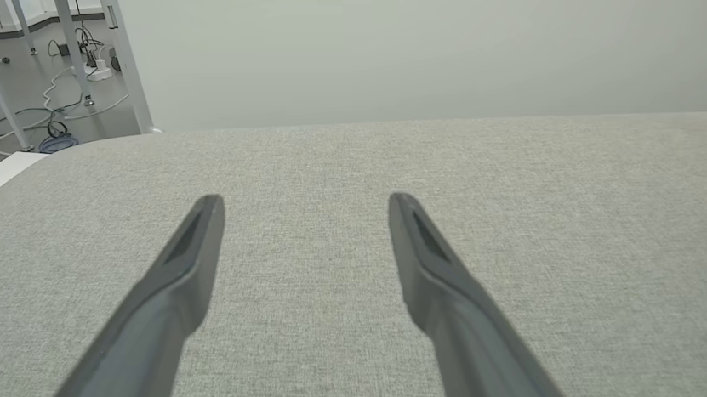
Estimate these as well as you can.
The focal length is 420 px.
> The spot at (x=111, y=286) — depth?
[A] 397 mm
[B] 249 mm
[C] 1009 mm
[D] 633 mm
[B]
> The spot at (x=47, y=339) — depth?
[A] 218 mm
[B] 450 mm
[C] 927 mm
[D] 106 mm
[A]
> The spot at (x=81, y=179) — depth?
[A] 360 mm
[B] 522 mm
[A]
